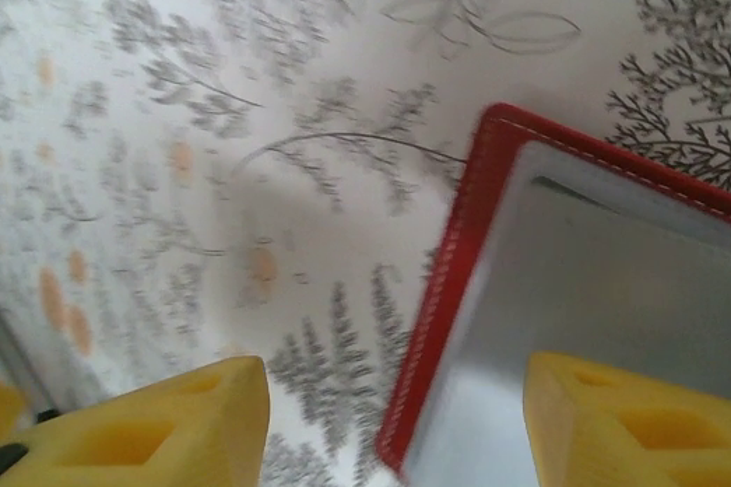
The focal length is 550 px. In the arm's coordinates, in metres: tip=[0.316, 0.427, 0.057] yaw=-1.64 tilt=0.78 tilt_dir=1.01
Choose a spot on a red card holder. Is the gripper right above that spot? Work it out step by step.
Red card holder: at (449, 255)
Where the gripper would land: (510, 313)
Gap right in the image ~ -0.017 m
Gap up in the image ~ 0.011 m
Image right, in the arm's axes = (cos(yaw), sin(yaw)) = (cos(-1.64), sin(-1.64)) = (-0.069, -0.998)
Image up, in the arm's axes = (-sin(yaw), cos(yaw)) = (0.998, -0.069)
Move = gap right * image right + gap up * image up = -0.017 * (-0.069, -0.998) + 0.011 * (0.998, -0.069) = (0.012, 0.016) m
New position = tip + move = (0.316, 0.427) + (0.012, 0.016) = (0.328, 0.443) m
Distance to move = sqrt(0.012**2 + 0.016**2) = 0.02000 m
Lined up (within 0.02 m)? 0.02000 >= 0.02, so no
